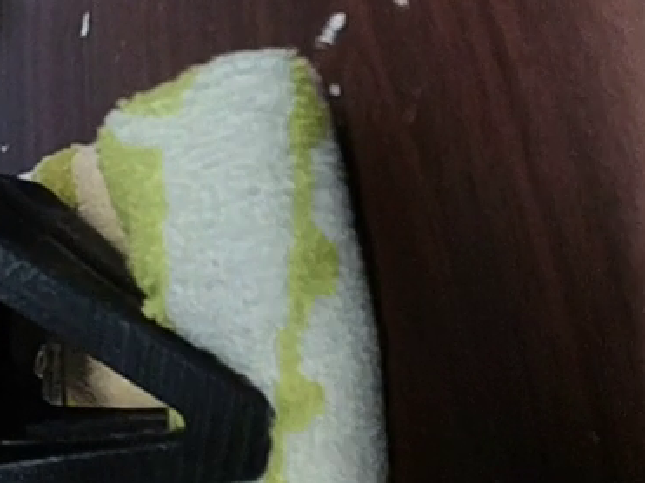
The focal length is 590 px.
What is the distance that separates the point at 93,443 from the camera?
3.70 inches

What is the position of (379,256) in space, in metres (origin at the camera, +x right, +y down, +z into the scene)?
(0.011, 0.003, 0.110)

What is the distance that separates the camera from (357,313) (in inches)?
3.90

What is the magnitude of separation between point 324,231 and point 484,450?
0.159 feet

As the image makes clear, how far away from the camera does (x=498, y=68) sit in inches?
3.79

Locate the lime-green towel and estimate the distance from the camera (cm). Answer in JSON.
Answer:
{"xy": [263, 372], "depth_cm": 9.5}

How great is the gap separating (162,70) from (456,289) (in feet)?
0.322

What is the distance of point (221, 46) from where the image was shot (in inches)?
5.34

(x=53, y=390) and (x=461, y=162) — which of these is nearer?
(x=461, y=162)

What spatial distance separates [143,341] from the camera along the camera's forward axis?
3.55 inches

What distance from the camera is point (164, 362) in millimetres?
91

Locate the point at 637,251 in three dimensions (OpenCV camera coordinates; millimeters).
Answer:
(49, 2, 83)

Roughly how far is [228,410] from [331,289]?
1.05 inches

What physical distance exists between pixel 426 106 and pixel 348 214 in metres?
0.025

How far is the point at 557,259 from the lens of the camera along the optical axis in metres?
0.091

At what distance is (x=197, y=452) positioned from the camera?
0.093m

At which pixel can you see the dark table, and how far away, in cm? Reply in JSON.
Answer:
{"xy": [593, 233], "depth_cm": 8.7}

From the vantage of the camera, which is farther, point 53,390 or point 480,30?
point 53,390

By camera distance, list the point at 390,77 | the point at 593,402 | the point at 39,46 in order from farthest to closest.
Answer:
1. the point at 39,46
2. the point at 390,77
3. the point at 593,402
